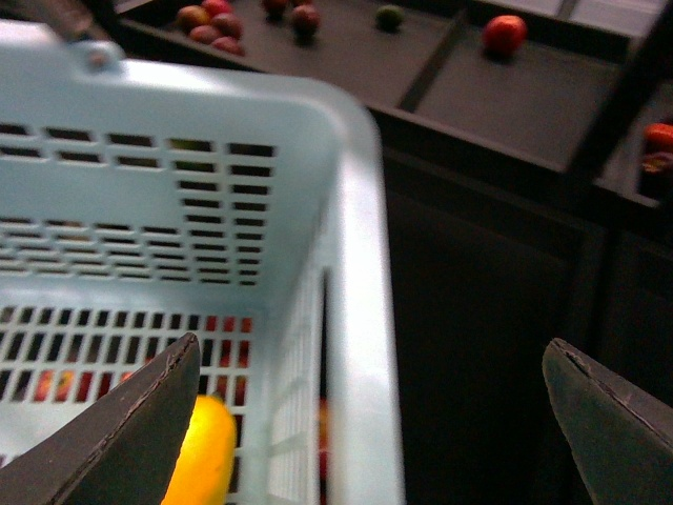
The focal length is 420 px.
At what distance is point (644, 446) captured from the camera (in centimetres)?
7.1

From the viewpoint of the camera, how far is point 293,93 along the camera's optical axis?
0.192 metres

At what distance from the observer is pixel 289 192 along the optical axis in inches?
9.17

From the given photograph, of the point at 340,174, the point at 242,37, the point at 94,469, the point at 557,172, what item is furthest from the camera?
the point at 242,37

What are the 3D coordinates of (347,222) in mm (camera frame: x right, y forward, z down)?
(4, 167, -14)

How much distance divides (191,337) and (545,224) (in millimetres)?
637

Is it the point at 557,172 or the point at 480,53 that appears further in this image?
the point at 480,53

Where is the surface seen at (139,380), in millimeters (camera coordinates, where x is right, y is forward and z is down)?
(-38, 80, 23)

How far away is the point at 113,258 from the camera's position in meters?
0.290

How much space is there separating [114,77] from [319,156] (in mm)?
97

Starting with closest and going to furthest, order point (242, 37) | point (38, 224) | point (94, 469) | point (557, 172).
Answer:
point (94, 469)
point (38, 224)
point (557, 172)
point (242, 37)

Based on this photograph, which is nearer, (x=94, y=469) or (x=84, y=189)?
(x=94, y=469)

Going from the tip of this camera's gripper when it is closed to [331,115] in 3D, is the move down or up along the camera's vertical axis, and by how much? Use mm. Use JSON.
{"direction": "up", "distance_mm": 88}

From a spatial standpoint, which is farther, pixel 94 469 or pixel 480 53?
pixel 480 53

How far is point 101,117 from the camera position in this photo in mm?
196

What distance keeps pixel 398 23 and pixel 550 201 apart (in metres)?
0.795

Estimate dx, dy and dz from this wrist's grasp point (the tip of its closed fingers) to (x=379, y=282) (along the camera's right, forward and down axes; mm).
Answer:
(7, 52, -13)

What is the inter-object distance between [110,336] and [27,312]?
0.074 metres

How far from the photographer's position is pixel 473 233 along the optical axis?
0.686 metres

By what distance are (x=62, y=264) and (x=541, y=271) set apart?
2.025ft

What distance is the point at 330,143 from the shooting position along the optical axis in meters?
0.200

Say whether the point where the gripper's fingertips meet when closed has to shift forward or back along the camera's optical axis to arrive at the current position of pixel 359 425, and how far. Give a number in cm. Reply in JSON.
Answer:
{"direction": "forward", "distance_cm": 2.7}

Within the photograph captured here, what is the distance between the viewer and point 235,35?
1.075m

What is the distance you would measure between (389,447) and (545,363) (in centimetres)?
5.2

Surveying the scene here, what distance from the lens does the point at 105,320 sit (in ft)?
1.091

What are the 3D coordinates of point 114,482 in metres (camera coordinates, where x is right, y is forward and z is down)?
(-0.036, 0.068, 0.037)

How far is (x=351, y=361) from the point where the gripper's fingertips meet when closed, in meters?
0.039
